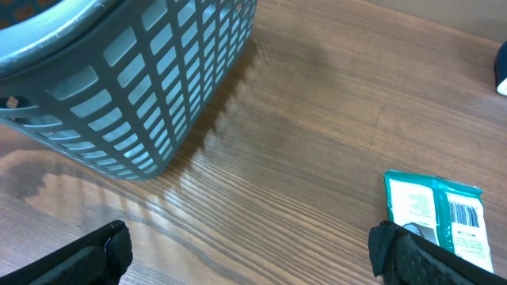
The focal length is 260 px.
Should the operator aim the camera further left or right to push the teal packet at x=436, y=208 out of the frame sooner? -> Left
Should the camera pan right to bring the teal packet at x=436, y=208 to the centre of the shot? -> Yes
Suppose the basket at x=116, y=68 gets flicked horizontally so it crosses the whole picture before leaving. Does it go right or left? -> Right
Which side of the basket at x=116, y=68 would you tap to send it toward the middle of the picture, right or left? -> Left
